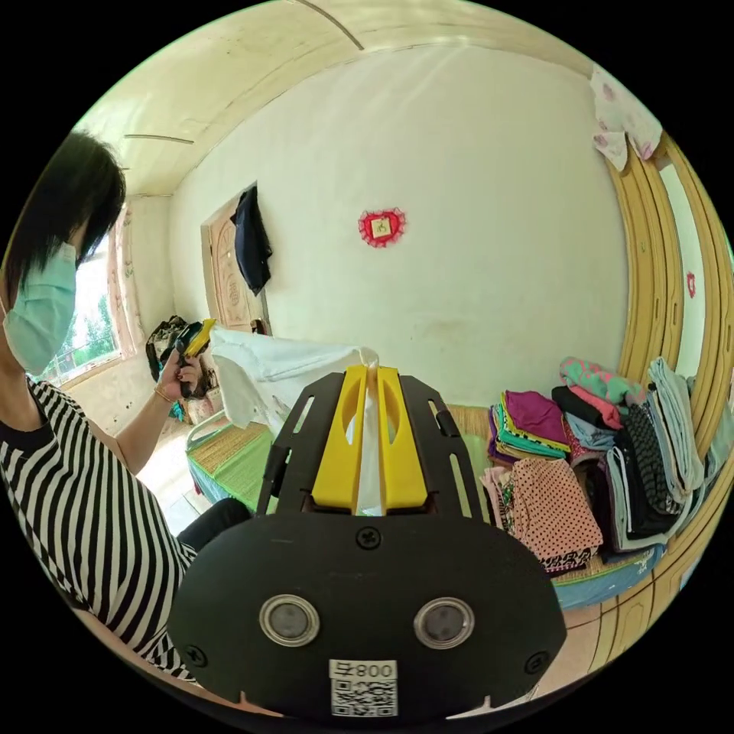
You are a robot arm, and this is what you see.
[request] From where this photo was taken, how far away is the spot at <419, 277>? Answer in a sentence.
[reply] The spot at <419, 277> sits about 115.5cm away.
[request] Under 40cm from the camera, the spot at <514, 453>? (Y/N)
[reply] N
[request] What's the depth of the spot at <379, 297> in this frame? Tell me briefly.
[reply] 127.2cm from the camera.
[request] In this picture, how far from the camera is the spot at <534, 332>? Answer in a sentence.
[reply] It's roughly 104.8cm from the lens.
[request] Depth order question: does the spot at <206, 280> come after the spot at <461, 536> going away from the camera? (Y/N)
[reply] Y
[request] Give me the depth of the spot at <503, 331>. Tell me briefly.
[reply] Approximately 111.0cm.
